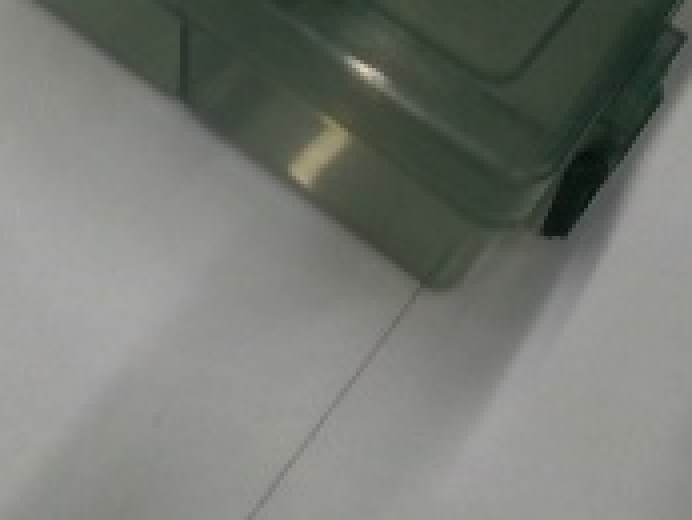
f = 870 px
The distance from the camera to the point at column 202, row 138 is 6.7 inches.
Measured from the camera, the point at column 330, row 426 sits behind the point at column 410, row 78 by 0.8 inches.
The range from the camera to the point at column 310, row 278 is 6.3 inches.
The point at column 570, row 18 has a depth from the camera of 5.5 inches.
